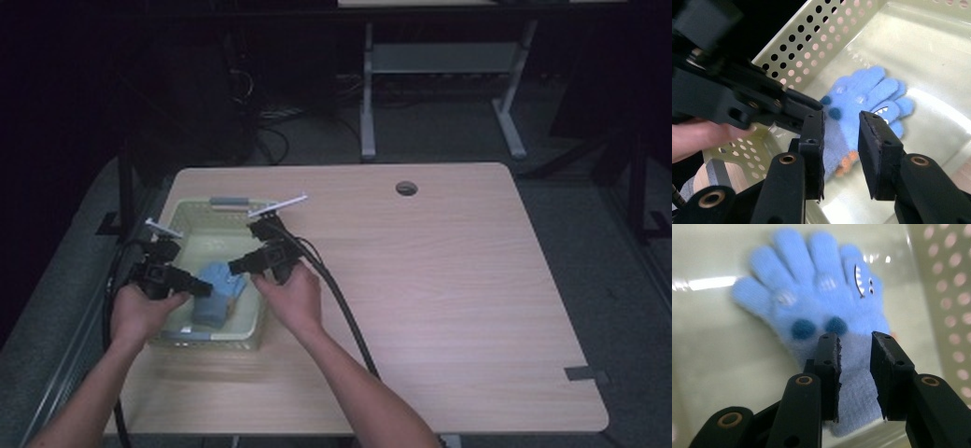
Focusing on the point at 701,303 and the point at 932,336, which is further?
the point at 932,336

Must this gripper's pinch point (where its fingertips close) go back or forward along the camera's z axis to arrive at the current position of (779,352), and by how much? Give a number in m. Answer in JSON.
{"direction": "forward", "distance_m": 0.030}

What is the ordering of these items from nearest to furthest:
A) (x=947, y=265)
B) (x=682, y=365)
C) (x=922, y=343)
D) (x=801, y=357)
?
(x=801, y=357)
(x=682, y=365)
(x=947, y=265)
(x=922, y=343)

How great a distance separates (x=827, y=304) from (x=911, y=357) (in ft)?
0.31

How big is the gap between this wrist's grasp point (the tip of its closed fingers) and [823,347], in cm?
3.3

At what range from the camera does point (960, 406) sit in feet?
0.18

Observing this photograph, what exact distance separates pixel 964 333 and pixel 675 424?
202 millimetres

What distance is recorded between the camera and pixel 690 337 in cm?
12.8

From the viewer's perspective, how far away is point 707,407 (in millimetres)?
130

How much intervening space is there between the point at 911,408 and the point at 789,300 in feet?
0.29

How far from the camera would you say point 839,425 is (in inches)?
4.44

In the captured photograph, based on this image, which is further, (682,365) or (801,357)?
(682,365)

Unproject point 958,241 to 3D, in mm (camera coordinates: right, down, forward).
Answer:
(99, -69, 138)

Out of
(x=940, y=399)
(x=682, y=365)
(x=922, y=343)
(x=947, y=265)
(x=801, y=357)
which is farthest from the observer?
(x=922, y=343)

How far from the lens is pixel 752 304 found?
0.12 metres

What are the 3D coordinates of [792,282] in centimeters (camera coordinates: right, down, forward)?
(-1.8, -3.3, 12.7)

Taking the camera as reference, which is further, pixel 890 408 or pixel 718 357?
pixel 718 357

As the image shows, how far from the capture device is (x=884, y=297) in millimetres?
167

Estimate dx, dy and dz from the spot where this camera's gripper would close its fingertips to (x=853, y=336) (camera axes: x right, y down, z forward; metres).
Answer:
(0.002, -0.007, 0.014)

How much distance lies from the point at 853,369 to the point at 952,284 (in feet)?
0.36

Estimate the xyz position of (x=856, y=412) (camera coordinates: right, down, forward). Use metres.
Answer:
(0.020, 0.042, 0.111)

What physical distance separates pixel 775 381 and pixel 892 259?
13.7 cm

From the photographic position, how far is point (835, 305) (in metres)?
0.13

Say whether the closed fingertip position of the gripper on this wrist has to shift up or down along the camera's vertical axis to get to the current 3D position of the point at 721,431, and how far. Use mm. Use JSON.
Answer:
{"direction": "down", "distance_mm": 17}

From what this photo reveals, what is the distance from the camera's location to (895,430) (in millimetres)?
161

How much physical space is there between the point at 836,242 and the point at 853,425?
13.3 centimetres

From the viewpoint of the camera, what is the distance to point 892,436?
0.16 metres
